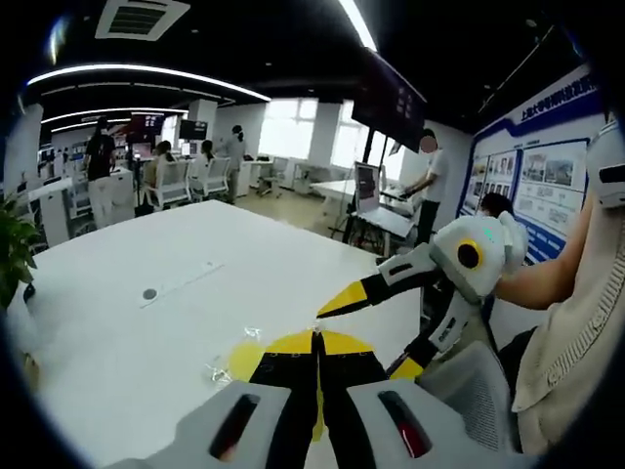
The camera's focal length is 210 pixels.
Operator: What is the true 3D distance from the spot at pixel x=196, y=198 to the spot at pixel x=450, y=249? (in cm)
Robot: 326.4 cm.
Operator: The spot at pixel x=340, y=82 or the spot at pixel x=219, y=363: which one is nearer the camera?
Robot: The spot at pixel x=219, y=363.
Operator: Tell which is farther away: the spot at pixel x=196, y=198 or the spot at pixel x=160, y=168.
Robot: The spot at pixel x=196, y=198.
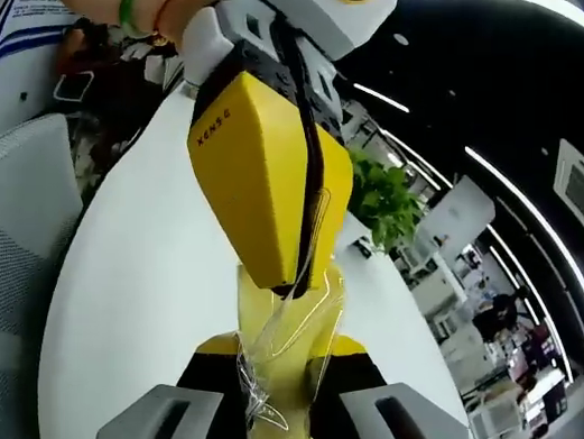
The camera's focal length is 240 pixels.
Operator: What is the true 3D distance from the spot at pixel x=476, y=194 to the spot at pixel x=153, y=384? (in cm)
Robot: 625.6 cm.
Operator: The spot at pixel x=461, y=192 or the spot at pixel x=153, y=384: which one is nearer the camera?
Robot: The spot at pixel x=153, y=384.
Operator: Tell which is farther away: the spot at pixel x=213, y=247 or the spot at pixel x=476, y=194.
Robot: The spot at pixel x=476, y=194.
